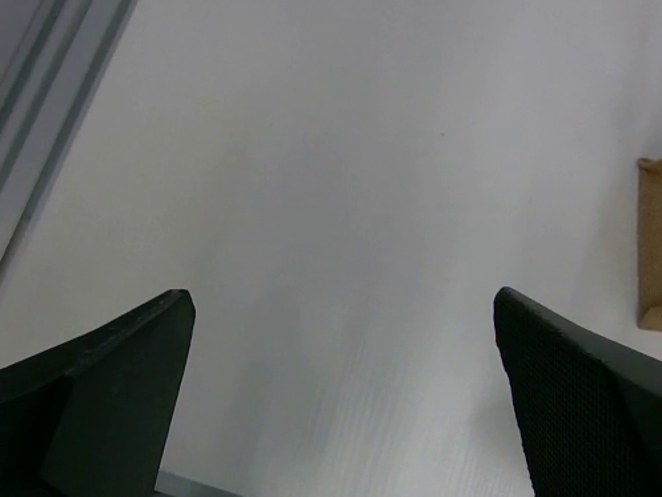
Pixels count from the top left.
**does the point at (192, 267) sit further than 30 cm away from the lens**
Yes

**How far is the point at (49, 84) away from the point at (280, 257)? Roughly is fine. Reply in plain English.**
It's about 23 cm.

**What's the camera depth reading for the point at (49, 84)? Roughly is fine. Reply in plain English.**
The point at (49, 84) sits about 41 cm away.

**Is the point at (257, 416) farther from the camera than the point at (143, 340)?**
Yes

